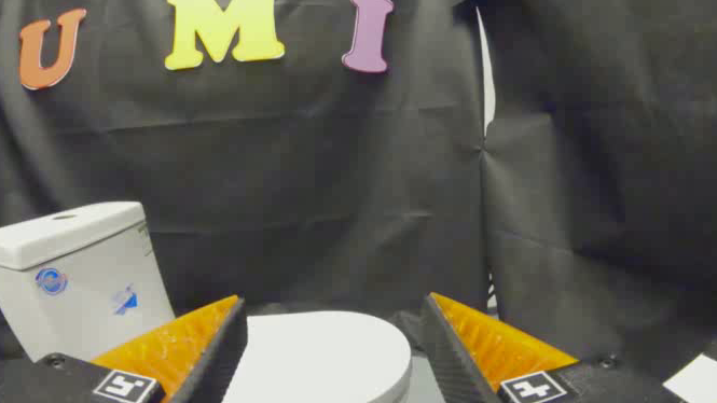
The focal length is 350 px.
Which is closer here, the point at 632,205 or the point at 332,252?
the point at 632,205

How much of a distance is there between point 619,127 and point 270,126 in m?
0.993

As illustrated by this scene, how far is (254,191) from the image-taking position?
113.6 centimetres

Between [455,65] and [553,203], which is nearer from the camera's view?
[553,203]

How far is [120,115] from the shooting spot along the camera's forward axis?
94.0cm

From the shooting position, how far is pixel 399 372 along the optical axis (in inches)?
20.53

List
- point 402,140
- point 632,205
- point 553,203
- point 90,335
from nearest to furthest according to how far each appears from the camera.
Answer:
point 90,335 < point 632,205 < point 553,203 < point 402,140

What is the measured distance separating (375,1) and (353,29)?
0.149m

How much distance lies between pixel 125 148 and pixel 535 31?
1.305m

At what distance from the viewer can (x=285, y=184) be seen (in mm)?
1154

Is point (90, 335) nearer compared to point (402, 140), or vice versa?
point (90, 335)

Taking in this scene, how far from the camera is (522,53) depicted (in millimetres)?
765

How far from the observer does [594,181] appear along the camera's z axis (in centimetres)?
63.3

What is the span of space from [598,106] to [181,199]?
1240 millimetres

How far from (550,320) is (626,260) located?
1.040 ft

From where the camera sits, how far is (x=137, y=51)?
2.910 ft

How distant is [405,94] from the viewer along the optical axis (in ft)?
3.625

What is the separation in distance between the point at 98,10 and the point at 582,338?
6.287ft

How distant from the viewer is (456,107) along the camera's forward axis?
1.067m

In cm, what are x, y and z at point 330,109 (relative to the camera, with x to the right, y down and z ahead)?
(-9.1, -34.6, 110.3)

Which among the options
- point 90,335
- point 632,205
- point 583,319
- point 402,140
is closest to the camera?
point 90,335

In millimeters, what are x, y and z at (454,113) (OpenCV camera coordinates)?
(319, -324, 1078)

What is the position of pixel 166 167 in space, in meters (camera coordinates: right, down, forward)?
(-0.645, -0.117, 1.039)
